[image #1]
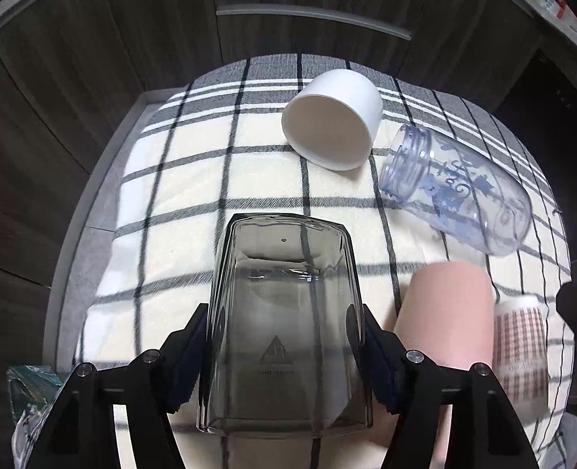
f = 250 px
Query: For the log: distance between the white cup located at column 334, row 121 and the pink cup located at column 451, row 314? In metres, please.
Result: 0.133 m
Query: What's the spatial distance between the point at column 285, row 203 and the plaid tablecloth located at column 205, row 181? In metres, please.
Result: 0.065 m
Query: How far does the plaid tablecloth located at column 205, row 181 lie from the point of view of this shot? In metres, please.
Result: 0.180 m
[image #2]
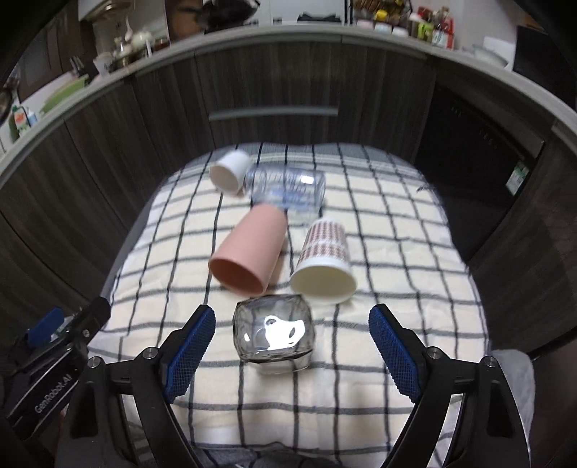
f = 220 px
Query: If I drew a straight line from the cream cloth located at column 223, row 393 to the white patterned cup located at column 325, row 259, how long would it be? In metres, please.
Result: 0.183 m
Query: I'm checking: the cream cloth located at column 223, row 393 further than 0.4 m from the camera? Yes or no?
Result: no
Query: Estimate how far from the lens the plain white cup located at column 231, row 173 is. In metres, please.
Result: 0.345 m
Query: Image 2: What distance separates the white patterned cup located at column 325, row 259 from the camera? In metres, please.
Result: 0.218 m
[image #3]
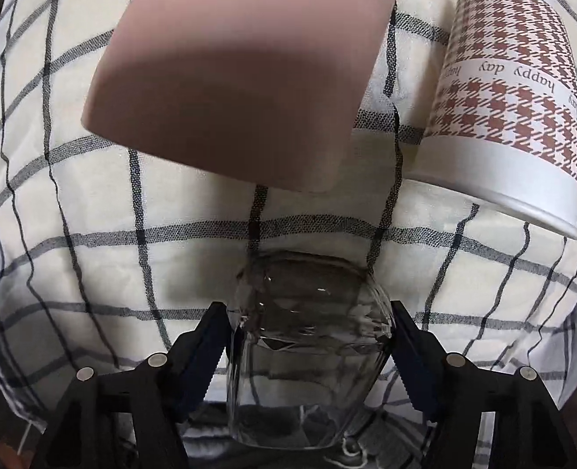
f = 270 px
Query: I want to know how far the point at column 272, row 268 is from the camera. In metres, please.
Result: 0.107 m
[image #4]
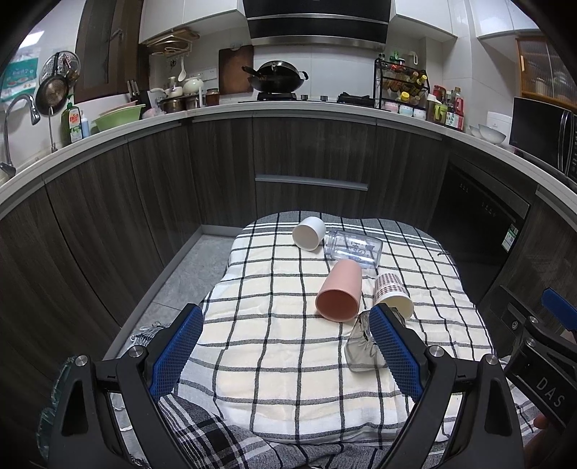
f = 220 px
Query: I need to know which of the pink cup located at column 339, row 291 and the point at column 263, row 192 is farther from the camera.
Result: the point at column 263, row 192
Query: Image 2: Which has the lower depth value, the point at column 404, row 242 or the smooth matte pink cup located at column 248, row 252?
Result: the smooth matte pink cup located at column 248, row 252
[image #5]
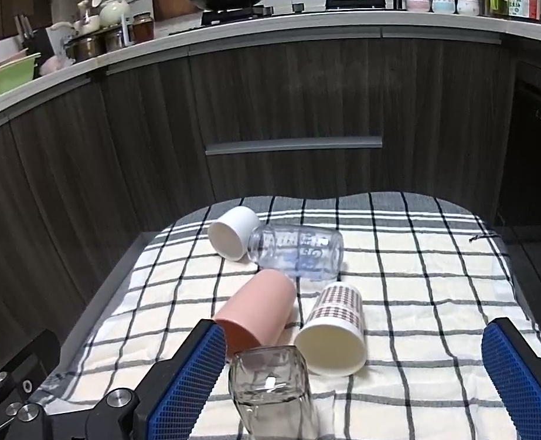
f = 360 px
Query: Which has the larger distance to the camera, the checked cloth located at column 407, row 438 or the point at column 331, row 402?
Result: the point at column 331, row 402
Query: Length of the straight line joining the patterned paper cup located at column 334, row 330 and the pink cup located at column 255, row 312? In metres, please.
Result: 0.085 m
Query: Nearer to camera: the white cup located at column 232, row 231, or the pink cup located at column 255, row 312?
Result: the pink cup
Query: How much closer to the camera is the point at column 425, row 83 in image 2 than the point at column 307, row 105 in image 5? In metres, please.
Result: 0.451 m
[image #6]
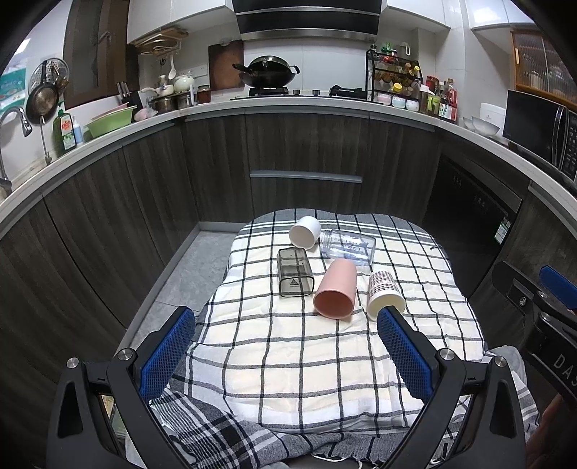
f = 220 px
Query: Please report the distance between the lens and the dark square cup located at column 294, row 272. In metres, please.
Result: 0.476 m
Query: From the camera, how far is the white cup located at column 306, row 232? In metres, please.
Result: 0.510 m
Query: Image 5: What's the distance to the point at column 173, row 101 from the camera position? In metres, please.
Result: 1.130 m
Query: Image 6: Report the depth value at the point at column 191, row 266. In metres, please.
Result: 1.172 m
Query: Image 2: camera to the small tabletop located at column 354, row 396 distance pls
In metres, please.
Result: 0.192 m
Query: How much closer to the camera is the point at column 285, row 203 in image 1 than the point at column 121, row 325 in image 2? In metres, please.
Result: 0.062 m
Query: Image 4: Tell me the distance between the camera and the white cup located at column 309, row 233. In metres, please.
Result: 0.494 m
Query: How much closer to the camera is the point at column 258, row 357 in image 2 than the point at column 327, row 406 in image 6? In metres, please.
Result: 0.111 m
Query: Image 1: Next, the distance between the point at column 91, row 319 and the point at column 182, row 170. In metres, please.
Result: 0.140 m
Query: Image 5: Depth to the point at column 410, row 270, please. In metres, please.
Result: 0.461 m
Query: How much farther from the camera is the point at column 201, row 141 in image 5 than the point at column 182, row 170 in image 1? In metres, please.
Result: 1.003 m
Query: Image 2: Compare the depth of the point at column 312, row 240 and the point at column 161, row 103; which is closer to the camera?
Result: the point at column 312, row 240
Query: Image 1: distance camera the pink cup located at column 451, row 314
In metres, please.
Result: 0.099 m
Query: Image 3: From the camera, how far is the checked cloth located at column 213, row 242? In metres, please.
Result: 0.116 m
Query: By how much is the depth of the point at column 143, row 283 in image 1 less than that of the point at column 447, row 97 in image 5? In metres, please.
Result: 0.772 m
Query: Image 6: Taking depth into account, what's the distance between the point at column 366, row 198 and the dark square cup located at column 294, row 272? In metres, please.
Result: 0.815 m
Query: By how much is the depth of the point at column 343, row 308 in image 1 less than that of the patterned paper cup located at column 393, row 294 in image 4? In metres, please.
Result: 0.217 m
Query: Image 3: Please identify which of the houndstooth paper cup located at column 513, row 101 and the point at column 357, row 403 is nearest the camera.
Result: the houndstooth paper cup located at column 513, row 101
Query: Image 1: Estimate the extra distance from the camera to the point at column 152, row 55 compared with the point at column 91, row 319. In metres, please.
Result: 0.493 m
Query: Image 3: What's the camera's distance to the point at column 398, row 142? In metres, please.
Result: 0.097 m
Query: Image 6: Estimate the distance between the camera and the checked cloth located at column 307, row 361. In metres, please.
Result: 0.320 m
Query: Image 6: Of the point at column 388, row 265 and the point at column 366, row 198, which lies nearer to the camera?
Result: the point at column 388, row 265
